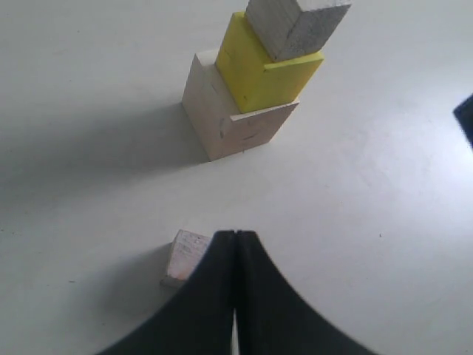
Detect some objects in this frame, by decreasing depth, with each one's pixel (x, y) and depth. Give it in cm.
beige wooden block: [218, 122]; 34.4 cm
gray wooden block: [188, 248]; 29.9 cm
yellow block: [255, 82]; 29.4 cm
gray wooden block: [287, 29]; 26.1 cm

